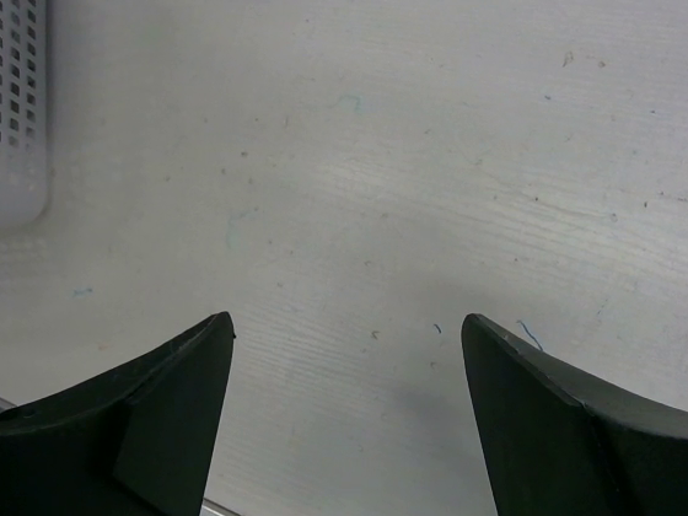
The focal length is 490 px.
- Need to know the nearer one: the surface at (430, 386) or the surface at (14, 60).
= surface at (430, 386)
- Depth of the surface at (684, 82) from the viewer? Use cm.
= 21.1
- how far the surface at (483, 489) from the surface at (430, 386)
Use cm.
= 5.3
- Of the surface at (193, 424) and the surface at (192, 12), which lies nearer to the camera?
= surface at (193, 424)
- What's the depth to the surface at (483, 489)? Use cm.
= 22.1
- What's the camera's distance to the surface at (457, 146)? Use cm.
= 23.7
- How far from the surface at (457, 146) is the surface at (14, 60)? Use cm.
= 25.8
